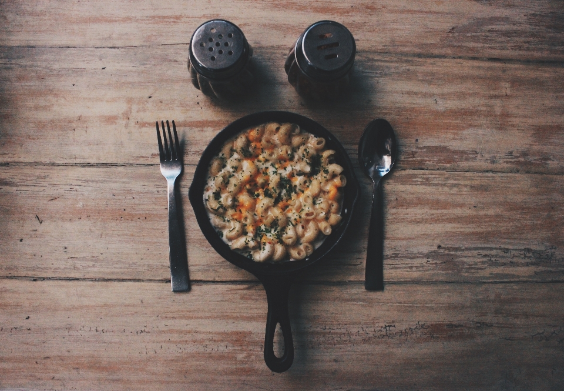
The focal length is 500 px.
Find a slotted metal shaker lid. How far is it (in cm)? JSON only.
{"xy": [325, 50], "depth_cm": 48.1}
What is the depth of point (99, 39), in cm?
56.6
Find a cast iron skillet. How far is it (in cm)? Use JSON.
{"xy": [267, 270], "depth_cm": 50.6}
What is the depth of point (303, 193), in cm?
51.9
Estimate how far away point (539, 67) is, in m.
0.572
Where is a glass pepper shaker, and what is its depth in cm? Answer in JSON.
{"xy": [220, 60], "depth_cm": 48.3}
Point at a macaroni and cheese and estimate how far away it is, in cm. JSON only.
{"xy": [274, 193], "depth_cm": 51.8}
